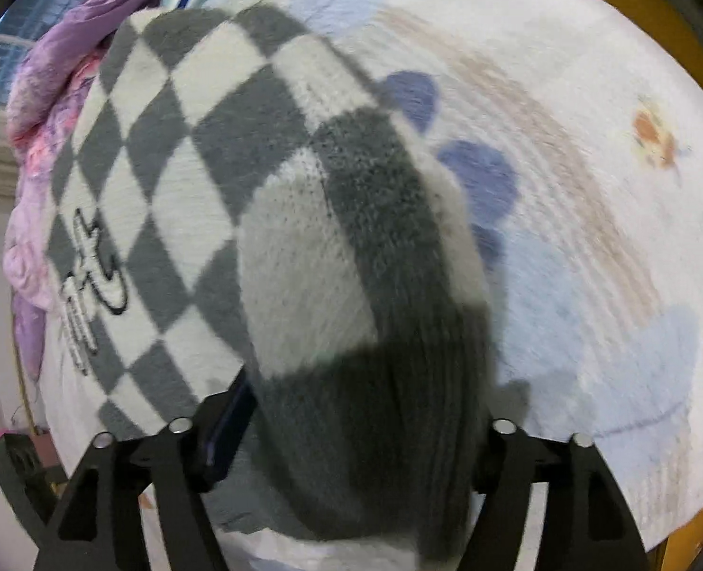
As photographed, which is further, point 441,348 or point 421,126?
point 421,126

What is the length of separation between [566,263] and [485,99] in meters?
0.074

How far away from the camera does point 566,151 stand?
0.083 metres

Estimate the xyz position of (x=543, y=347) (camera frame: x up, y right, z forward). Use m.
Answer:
(-0.023, 0.075, 0.094)

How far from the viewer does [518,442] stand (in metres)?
0.064

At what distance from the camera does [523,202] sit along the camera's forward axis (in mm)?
94

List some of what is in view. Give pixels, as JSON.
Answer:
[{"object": "purple-pink quilt", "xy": [42, 127]}, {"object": "sweater", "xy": [322, 250]}]

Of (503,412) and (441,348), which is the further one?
(503,412)

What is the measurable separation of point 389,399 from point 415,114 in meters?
0.108

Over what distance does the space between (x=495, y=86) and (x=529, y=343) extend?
4.28 inches

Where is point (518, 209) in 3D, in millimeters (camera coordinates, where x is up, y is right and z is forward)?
(29, 63, 95)

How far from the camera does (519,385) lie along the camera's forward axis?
0.321 feet

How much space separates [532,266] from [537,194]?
28 mm

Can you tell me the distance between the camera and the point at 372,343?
0.280 ft

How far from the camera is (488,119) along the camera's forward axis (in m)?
0.096

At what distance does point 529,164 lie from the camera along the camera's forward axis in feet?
0.300

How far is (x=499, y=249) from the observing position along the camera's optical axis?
0.098 m
